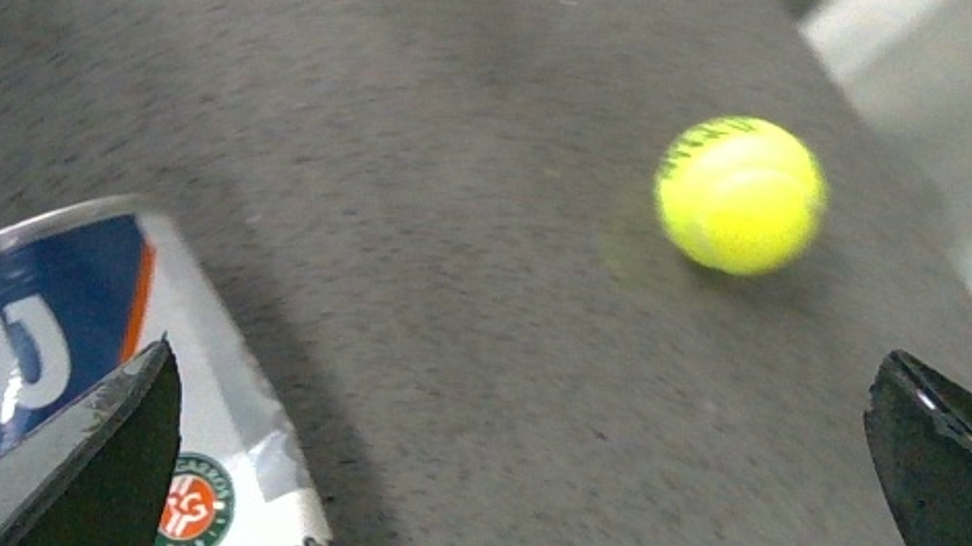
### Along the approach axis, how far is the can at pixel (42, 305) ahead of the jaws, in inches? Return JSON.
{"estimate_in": 4.2}

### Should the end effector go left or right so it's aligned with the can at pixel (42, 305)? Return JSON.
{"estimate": "left"}

